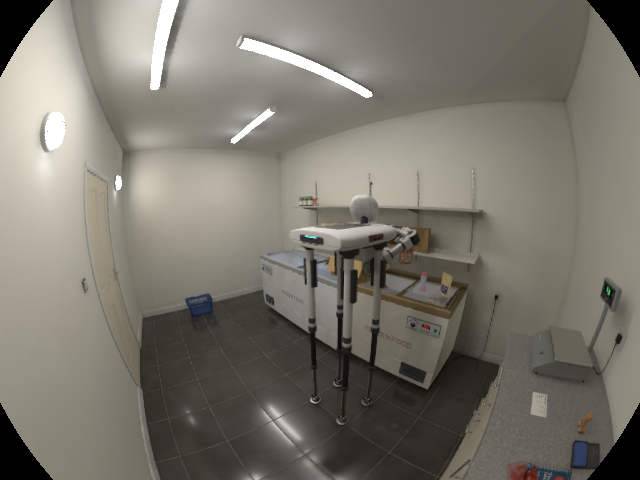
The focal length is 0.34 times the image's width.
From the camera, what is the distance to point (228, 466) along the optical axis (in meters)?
0.757

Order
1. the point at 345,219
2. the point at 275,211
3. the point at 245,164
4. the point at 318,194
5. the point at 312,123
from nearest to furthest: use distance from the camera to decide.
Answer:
the point at 312,123
the point at 345,219
the point at 318,194
the point at 245,164
the point at 275,211

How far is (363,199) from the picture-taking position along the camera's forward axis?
47.79 inches

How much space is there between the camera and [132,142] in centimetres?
189.3

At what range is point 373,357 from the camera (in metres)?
1.305

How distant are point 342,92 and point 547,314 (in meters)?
2.800

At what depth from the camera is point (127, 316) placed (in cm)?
169.5

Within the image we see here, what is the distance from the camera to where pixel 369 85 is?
145.4cm

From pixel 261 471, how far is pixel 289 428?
1.428 ft

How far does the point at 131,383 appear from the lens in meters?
1.045

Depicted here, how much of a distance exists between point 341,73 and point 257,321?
303.2 centimetres

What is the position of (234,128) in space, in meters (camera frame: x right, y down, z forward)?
(-1.073, -1.399, 2.321)

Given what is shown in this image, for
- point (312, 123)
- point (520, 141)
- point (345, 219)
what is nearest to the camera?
point (520, 141)

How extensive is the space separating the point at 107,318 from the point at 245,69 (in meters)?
2.183

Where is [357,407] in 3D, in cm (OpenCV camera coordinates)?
(30.5, 136.3, 137.3)

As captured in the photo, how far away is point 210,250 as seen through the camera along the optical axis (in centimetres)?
327.4

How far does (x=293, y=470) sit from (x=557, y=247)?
263.1cm

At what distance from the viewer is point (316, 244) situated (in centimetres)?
103.1

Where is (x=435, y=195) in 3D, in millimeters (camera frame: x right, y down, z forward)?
(1171, -451, 1948)

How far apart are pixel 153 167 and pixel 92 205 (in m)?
1.731

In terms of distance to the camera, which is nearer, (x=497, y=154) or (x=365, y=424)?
(x=365, y=424)

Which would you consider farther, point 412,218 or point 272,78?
point 412,218

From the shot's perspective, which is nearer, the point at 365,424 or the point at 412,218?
the point at 365,424
